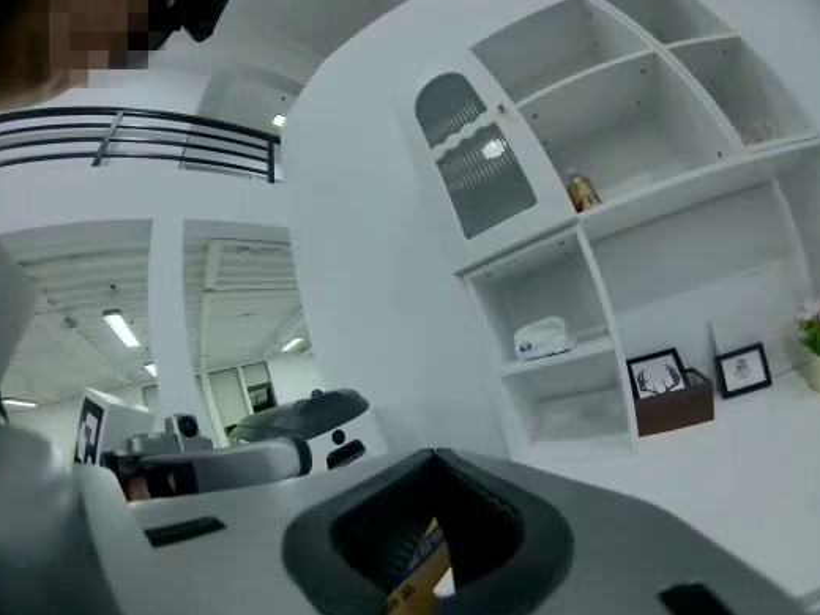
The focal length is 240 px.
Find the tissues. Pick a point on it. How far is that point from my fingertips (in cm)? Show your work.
Where the fingertips would meet: at (425, 449), depth ≈ 10.7 cm
Tissues: at (541, 339), depth ≈ 50.5 cm
Ahead = object depth - fingertip depth = 50.5 - 10.7 = 39.8 cm
Right of the fingertips ≈ 23.2 cm
Down from the fingertips ≈ -4.7 cm
Distance = √(ahead² + right² + down²) = √(39.8² + 23.2² + (-4.7)²) = 46.3 cm
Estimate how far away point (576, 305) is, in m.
0.625
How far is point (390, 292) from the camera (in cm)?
104.7
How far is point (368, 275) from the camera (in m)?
1.117
